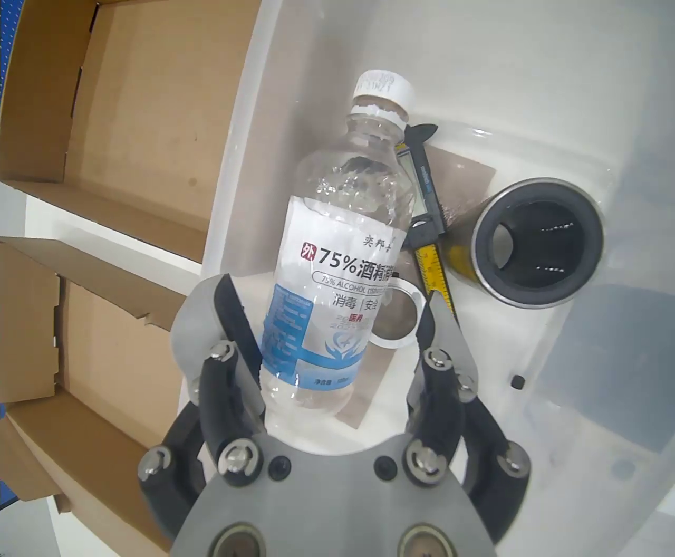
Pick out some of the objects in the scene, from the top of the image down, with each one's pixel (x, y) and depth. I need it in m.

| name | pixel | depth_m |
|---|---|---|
| brown cardboard box | [116, 115] | 0.234 |
| black metal cylinder | [534, 243] | 0.128 |
| yellow tape measure | [431, 270] | 0.165 |
| white ring | [418, 299] | 0.176 |

